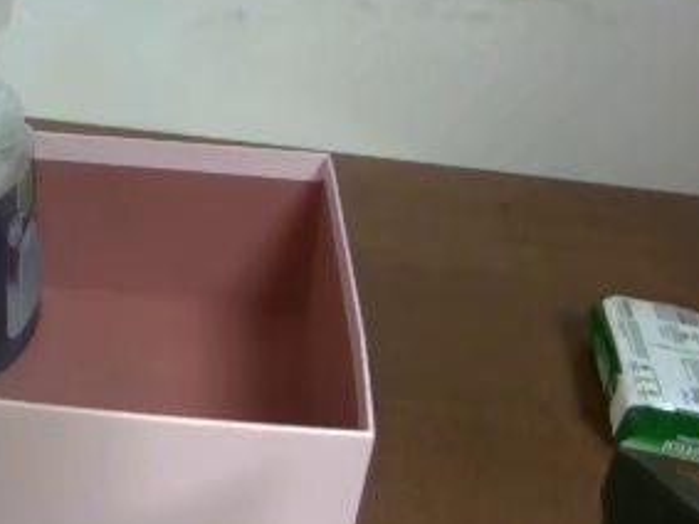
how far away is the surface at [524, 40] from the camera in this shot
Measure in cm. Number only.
58.7
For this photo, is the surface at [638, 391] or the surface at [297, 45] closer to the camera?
surface at [638, 391]
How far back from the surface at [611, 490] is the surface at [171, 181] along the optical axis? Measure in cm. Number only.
28.5
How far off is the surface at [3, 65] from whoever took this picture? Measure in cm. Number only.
59.4
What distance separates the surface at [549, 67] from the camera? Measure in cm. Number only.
59.8
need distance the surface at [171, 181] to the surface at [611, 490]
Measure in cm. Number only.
31.5
